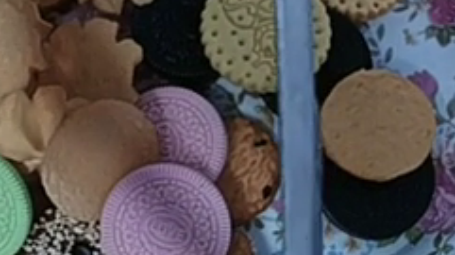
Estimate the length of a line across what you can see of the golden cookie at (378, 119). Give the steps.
True size ≈ 4.0 cm
Edge pixels: (378, 70), (378, 180)
Apparent size = 180 - 70 = 110 px
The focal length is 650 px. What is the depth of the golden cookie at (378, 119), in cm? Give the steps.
Distance from the camera = focal length · true size / apparent size = 650 · 4.0 / 110 = 23.6 cm
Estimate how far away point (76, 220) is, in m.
0.206
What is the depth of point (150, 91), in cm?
23.2
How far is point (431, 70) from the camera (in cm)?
26.3
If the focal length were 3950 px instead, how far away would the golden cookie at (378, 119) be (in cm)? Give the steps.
Distance from the camera = focal length · true size / apparent size = 3950 · 4.0 / 110 = 143.6 cm
